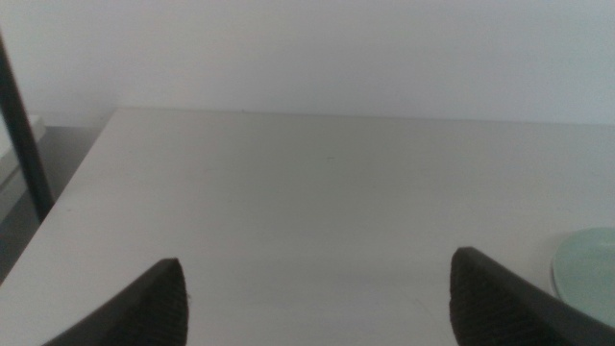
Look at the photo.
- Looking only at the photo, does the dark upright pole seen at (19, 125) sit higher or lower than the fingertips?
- higher
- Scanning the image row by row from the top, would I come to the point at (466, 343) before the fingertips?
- no
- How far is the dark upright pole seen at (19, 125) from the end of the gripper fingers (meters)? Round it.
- approximately 0.40 m
